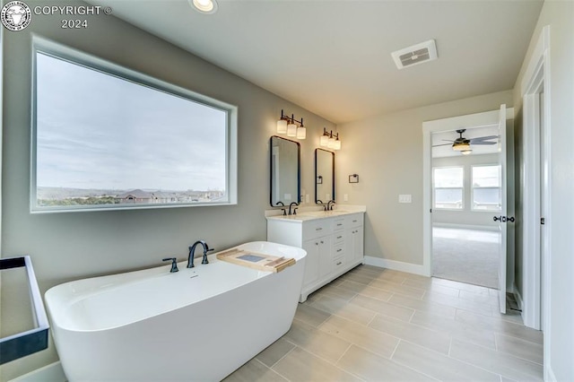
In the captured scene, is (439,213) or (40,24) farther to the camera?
(439,213)

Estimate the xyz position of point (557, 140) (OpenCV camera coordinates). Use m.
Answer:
(1.57, -0.29, 1.38)

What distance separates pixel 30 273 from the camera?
110cm

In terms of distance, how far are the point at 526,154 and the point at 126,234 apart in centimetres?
348

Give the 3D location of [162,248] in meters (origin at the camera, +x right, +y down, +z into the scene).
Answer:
(-1.04, 0.48, 1.98)

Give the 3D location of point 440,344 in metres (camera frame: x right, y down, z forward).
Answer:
(1.23, 1.23, 1.88)

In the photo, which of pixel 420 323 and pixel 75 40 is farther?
pixel 420 323

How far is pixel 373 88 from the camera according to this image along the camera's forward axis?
290 cm

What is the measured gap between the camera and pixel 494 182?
7418mm

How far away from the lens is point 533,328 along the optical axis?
82.8 inches

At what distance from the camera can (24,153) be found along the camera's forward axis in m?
1.42

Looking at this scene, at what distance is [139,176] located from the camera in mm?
1948

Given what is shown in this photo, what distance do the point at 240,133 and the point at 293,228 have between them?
122 cm

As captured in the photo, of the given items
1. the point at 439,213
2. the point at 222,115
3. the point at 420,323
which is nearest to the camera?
the point at 420,323

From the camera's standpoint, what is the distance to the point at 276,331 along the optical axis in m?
1.91

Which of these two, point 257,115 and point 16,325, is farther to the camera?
point 257,115

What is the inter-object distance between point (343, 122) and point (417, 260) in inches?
101

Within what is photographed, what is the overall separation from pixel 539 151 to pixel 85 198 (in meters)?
3.65

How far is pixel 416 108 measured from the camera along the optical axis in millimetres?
3564

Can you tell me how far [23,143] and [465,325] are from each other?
11.9 ft

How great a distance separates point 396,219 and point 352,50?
8.51ft

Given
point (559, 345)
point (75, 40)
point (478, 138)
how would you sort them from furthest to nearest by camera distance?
point (478, 138)
point (75, 40)
point (559, 345)

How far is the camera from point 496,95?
9.84 feet
